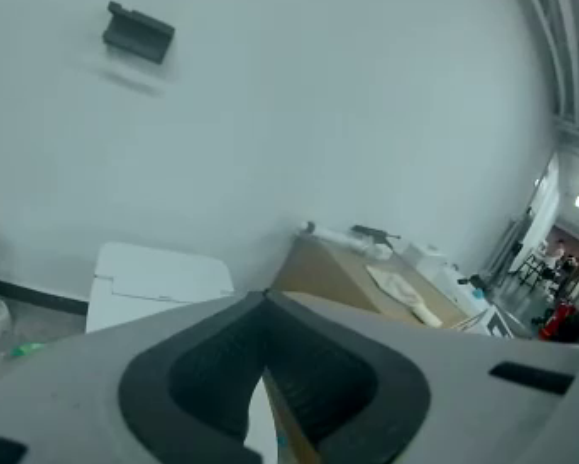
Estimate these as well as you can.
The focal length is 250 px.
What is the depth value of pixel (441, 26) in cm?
81.6 cm

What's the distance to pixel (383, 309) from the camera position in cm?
79.3 cm

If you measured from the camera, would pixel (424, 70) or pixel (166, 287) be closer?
pixel (166, 287)

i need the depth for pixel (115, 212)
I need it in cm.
70.7 cm

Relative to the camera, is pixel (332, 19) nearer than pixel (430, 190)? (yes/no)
yes

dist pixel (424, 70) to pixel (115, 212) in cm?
132.0 cm

